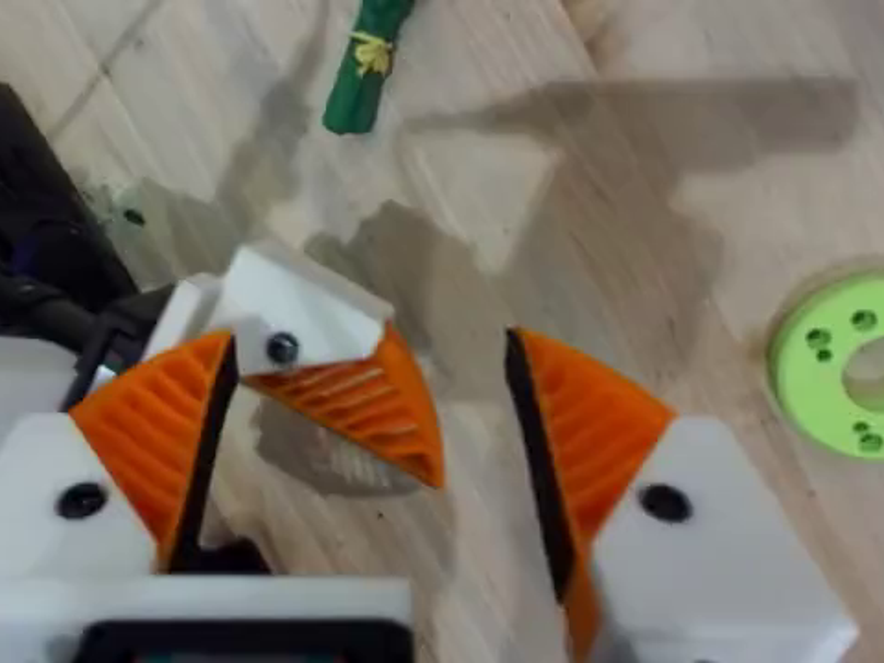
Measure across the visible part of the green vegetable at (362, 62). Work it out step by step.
Real size ≈ 2.6 cm
Endpoints: (342, 56), (391, 72)
Size in the image = √((391 - 342)² + (72 - 56)²) = 52 px
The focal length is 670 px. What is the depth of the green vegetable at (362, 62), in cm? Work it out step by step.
Depth = focal length × real size / size in the image = 670 × 2.6 / 52 = 33.5 cm
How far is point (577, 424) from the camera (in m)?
0.139
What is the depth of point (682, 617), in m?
0.096
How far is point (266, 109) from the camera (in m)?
0.372
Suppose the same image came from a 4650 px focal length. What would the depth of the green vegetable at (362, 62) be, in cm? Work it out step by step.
Depth = focal length × real size / size in the image = 4650 × 2.6 / 52 = 232.5 cm
